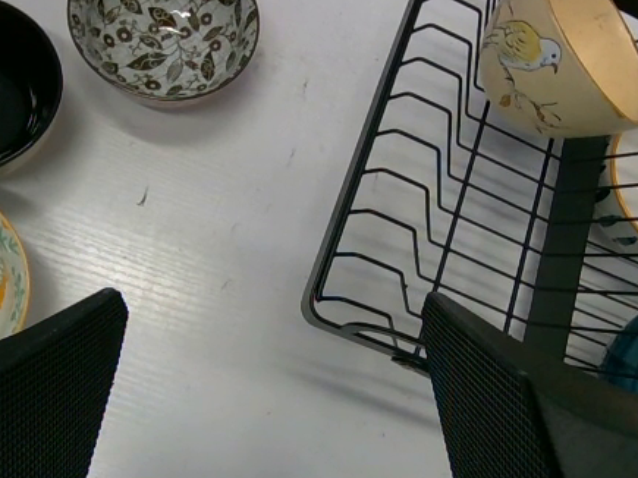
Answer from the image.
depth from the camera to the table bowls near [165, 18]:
397 mm
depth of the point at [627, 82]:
342 mm
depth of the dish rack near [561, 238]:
423 mm
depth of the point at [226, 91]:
410 mm
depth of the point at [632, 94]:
338 mm
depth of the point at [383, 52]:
452 mm
